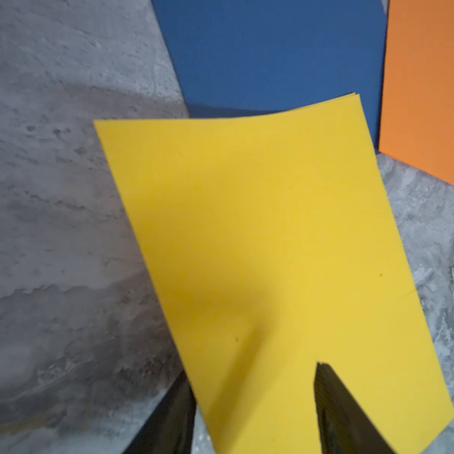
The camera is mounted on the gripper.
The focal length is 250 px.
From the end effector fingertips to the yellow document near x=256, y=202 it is 6.7 cm.
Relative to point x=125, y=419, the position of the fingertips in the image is higher.
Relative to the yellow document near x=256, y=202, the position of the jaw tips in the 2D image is lower.
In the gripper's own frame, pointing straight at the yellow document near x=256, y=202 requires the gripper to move up.
